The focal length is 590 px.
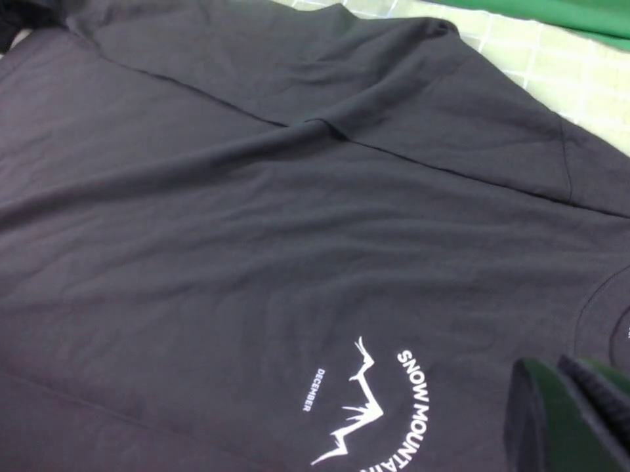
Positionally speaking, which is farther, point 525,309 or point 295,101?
point 295,101

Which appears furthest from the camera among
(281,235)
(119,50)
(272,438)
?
(119,50)

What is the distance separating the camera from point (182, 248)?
0.45 metres

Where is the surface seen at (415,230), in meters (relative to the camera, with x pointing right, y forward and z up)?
(0.076, 0.449, 0.004)

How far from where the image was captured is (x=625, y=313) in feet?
1.31

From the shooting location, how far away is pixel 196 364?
15.55 inches

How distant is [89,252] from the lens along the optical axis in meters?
0.46

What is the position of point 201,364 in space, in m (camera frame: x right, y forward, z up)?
(-0.075, 0.395, -0.085)

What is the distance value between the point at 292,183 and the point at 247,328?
0.13 m

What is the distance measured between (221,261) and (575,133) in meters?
0.31

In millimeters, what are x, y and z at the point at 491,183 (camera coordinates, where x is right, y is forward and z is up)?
(142, 475, 42)

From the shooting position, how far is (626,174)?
467 mm

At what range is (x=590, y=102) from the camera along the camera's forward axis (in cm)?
52.1

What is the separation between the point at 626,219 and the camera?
444 mm

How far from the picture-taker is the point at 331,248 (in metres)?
0.44

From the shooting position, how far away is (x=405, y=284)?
0.42 m

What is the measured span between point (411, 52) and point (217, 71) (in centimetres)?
18.4

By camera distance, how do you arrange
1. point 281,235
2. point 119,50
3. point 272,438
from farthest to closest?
point 119,50 → point 281,235 → point 272,438

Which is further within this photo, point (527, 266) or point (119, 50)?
point (119, 50)

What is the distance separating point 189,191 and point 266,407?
194 mm

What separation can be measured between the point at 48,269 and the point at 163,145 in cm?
13.8

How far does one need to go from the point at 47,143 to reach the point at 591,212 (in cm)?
45.4
